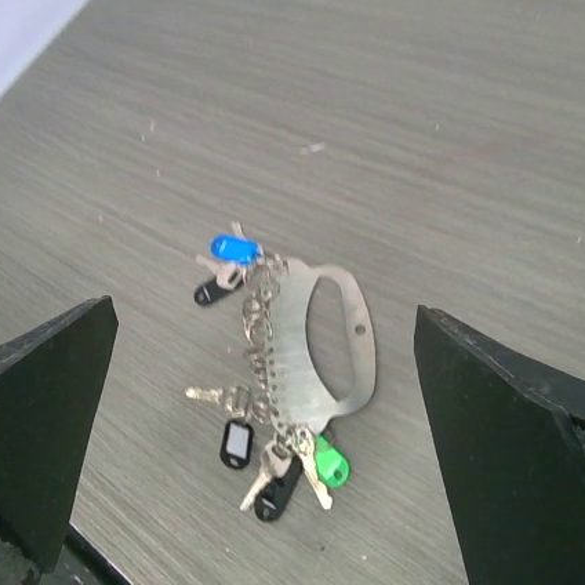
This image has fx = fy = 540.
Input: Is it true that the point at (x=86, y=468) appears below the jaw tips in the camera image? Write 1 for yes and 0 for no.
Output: 1
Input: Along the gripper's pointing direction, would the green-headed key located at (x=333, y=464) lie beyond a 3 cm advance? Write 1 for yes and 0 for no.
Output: 1
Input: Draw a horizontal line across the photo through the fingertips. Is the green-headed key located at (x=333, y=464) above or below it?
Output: below
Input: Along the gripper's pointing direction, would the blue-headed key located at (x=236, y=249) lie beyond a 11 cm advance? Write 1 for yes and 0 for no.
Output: 1
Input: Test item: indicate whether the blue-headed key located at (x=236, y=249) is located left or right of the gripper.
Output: left
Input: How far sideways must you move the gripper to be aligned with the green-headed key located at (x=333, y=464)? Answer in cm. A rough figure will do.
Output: 4 right
